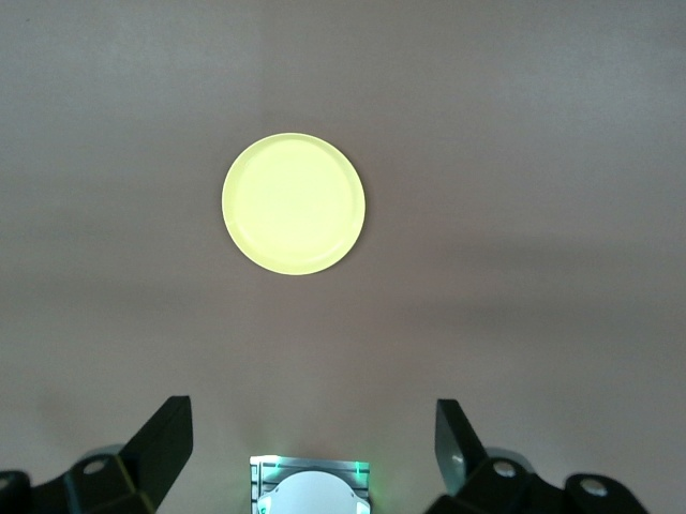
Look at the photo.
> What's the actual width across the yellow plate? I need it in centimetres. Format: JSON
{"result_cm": 18.6}
